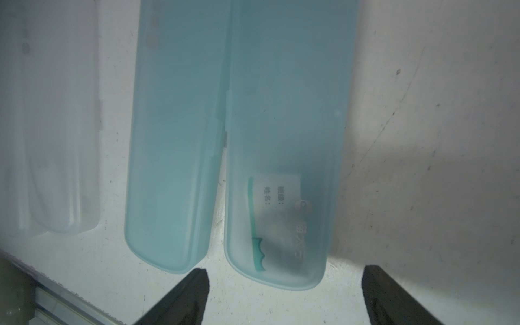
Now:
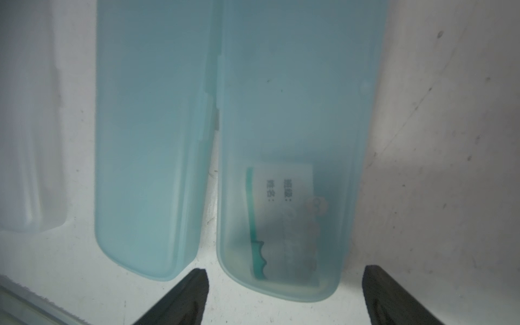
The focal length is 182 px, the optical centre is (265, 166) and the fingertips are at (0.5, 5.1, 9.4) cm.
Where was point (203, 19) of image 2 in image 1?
[215, 61]
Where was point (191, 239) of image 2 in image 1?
[203, 237]
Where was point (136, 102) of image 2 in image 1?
[161, 125]
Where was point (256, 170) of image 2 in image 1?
[256, 179]
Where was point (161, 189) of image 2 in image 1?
[179, 195]
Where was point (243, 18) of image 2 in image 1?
[246, 60]
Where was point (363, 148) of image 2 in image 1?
[339, 162]
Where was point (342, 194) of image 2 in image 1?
[326, 199]
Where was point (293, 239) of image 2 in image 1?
[285, 236]
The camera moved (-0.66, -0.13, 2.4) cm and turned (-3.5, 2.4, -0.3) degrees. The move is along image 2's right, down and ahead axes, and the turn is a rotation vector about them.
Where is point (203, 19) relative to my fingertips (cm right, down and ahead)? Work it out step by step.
Same point in image 1: (215, 61)
Lens distortion: small
Corrected for the turn = (215, 61) rotated by (3.5, -2.4, 0.3) degrees = (205, 44)
Parallax in y = 44 - 19 = 25 px
Pixels from centre = 44 - 166 = -122 px
Depth = (focal length * move down - pixels from centre * move ahead) / parallax = (182 * (-0.13) - (-122) * 2.4) / 25 = (-23.66 - (-292.8)) / 25 = 269.14 / 25 = 10.8 cm
Right of the camera: about -3.7 cm
Down from the camera: about -8.2 cm
Offset = (right, down, depth) - fingertips = (-3.7, -8.2, 10.8) - (0.5, 5.1, 9.4) = (-4.2, -13.3, 1.4) cm
Between the fingers? no
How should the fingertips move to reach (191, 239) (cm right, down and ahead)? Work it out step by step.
Same point in image 1: (203, 237)
Lens distortion: small
Corrected for the turn = (203, 237) rotated by (3.5, -2.4, 0.3) degrees = (195, 225)
Parallax in y = 225 - 239 = -14 px
Pixels from centre = 225 - 166 = 59 px
Depth = (focal length * move down - pixels from centre * move ahead) / parallax = (182 * (-0.13) - 59 * 2.4) / (-14) = (-23.66 - 141.6) / (-14) = -165.26 / (-14) = 11.8 cm
Right of the camera: about -4.8 cm
Down from the camera: about 4.4 cm
Offset = (right, down, depth) - fingertips = (-4.8, 4.4, 11.8) - (0.5, 5.1, 9.4) = (-5.3, -0.7, 2.4) cm
Between the fingers? no
